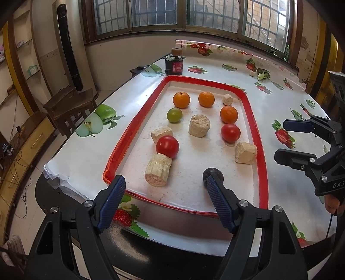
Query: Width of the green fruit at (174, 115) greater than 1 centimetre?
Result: Yes.
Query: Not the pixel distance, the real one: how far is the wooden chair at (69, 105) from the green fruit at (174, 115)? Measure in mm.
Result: 1074 millimetres.
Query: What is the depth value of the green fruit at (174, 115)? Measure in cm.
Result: 22.6 centimetres.
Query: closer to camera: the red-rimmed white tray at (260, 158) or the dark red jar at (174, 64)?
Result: The red-rimmed white tray.
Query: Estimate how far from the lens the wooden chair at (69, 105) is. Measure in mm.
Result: 869 millimetres.
